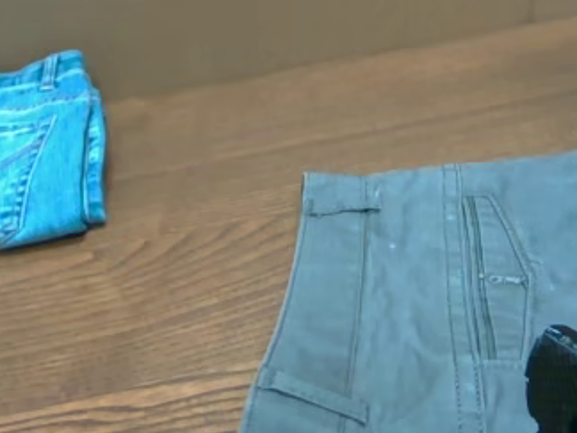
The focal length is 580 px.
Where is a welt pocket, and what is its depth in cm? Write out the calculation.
Pixel: (497, 280)
Opposite edges: (463, 279), (528, 277)
Apparent span = sqrt((528 - 463)^2 + (279 - 277)^2) = 65 px
Real span ≈ 3.5 cm
Depth = focal length * real span / apparent span = 580 * 3.5 / 65 = 31.2 cm
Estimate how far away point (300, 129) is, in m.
0.510
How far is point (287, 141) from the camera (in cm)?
49.5
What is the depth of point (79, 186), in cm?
42.3
